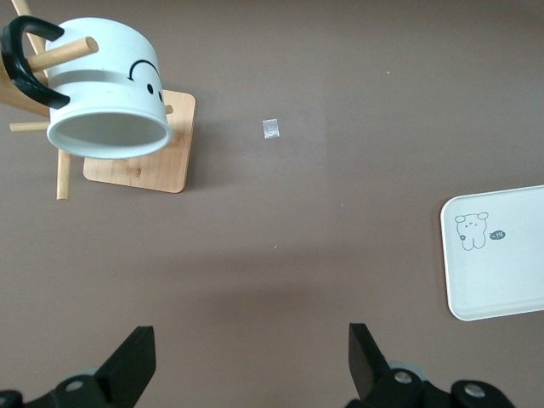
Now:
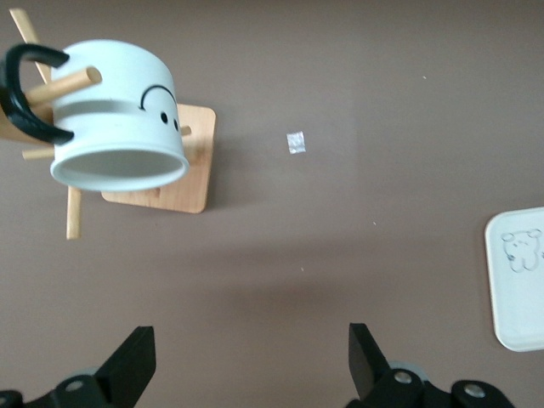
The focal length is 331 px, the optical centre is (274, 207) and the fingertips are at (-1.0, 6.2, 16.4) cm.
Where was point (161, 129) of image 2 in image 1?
[148, 98]
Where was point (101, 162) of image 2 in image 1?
[93, 127]
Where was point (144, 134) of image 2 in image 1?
[133, 101]
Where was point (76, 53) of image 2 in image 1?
[70, 28]
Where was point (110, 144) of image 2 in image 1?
[102, 108]
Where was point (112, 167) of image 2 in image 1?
[102, 133]
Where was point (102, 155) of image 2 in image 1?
[94, 120]
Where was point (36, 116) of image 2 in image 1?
[38, 80]
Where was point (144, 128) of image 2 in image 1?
[133, 96]
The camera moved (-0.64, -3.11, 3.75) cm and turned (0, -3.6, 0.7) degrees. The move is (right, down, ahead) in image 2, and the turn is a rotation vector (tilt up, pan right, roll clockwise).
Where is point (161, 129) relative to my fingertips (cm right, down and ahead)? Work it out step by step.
In image 1: (148, 98)
Lens distortion: small
With the camera's turn undone = (148, 98) rotated by (0, 3.6, -0.7) degrees = (170, 102)
Parallax in y = 102 - 129 = -27 px
Pixels from centre = 102 - 207 = -105 px
Depth = (focal length * move down - pixels from centre * move ahead) / parallax = (331 * (-3.11) - (-105) * 3.75) / (-27) = (-1029.41 - (-393.75)) / (-27) = -635.66 / (-27) = 23.5 cm
Right of the camera = (x - centre x) * depth / focal length = (161 - 274) * 23.5 / 331 = -8.0 cm
Down from the camera = (y - centre y) * depth / focal length = (129 - 207) * 23.5 / 331 = -5.5 cm
From the fingertips = (right, down, depth) - fingertips = (-8.0, -5.5, 23.5) - (-1.0, 6.2, 16.4) = (-7.0, -11.7, 7.1) cm
Is that point where the fingertips would close? no
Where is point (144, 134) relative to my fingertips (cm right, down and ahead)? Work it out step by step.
In image 1: (133, 101)
Lens distortion: small
With the camera's turn undone = (133, 101) rotated by (0, 3.6, -0.7) degrees = (156, 105)
Parallax in y = 105 - 134 = -29 px
Pixels from centre = 105 - 207 = -102 px
Depth = (focal length * move down - pixels from centre * move ahead) / parallax = (331 * (-3.11) - (-102) * 3.75) / (-29) = (-1029.41 - (-382.5)) / (-29) = -646.91 / (-29) = 22.3 cm
Right of the camera = (x - centre x) * depth / focal length = (144 - 274) * 22.3 / 331 = -8.8 cm
Down from the camera = (y - centre y) * depth / focal length = (134 - 207) * 22.3 / 331 = -4.9 cm
From the fingertips = (right, down, depth) - fingertips = (-8.8, -4.9, 22.3) - (-1.0, 6.2, 16.4) = (-7.8, -11.1, 5.9) cm
Is that point where the fingertips would close? no
